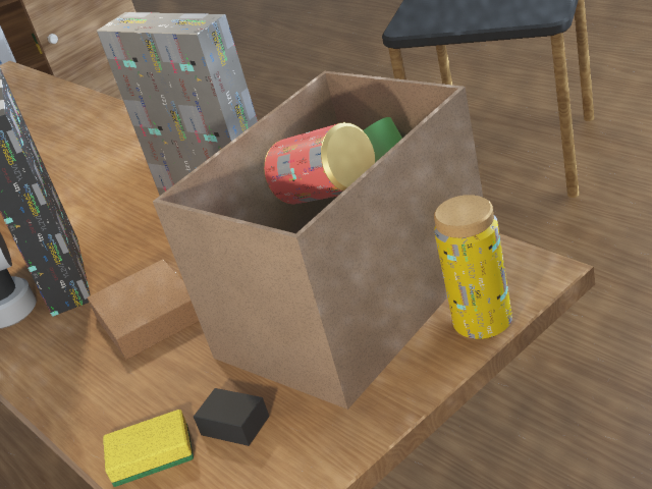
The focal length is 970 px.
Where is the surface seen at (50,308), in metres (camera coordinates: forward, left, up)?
(1.269, 0.362, -0.084)

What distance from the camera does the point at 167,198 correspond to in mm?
1014

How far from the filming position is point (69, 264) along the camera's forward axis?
1.248m

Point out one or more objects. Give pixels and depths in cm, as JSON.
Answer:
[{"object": "jar", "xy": [473, 266], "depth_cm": 98.4}, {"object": "box", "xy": [144, 309], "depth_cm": 118.1}, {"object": "sponge", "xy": [147, 447], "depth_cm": 98.9}, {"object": "can", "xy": [318, 163], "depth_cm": 99.5}]

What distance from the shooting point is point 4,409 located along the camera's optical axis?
2199mm

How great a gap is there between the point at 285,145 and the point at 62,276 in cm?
39.0

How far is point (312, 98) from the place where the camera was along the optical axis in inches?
45.80

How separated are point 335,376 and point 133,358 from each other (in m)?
0.301

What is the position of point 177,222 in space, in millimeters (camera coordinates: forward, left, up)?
(999, 153, 23)

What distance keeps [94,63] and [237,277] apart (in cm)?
201.1

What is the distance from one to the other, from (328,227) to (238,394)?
0.222m

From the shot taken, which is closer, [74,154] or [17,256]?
[17,256]

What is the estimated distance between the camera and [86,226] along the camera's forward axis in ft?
4.784

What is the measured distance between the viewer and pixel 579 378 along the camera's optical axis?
1.864 metres

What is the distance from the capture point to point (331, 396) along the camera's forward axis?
3.314 feet

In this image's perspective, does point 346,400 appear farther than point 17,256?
No

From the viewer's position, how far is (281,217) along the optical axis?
45.78 inches

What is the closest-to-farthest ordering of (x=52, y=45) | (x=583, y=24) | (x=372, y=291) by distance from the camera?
1. (x=372, y=291)
2. (x=583, y=24)
3. (x=52, y=45)
